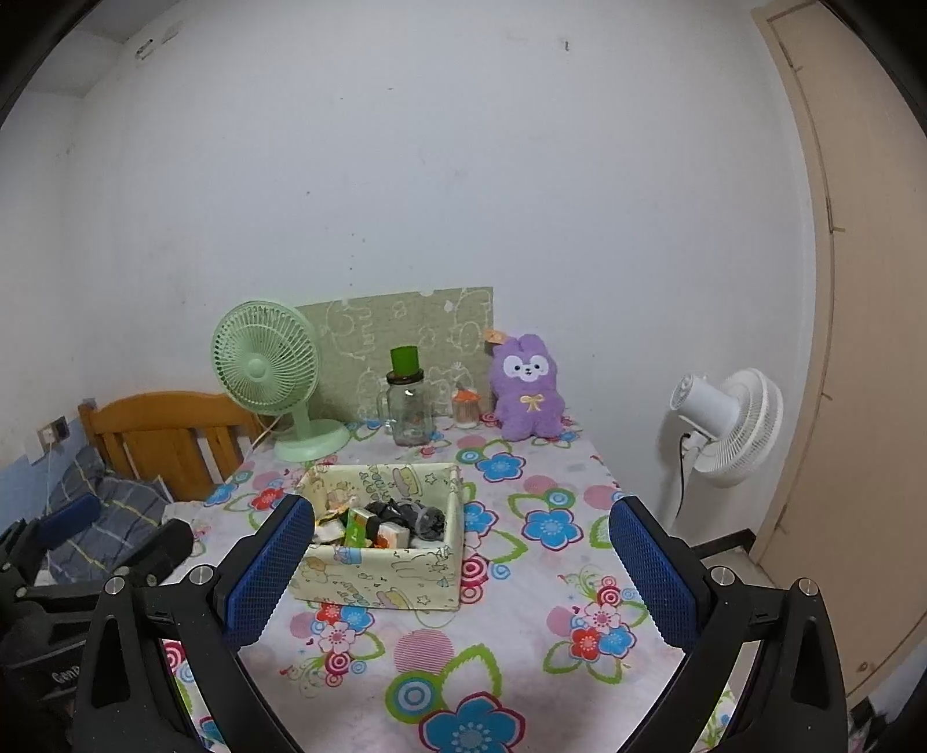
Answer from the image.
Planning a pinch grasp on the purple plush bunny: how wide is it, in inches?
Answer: 4.9
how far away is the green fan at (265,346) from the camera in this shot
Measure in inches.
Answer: 21.1
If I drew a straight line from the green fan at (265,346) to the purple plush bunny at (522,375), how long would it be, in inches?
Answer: 18.8
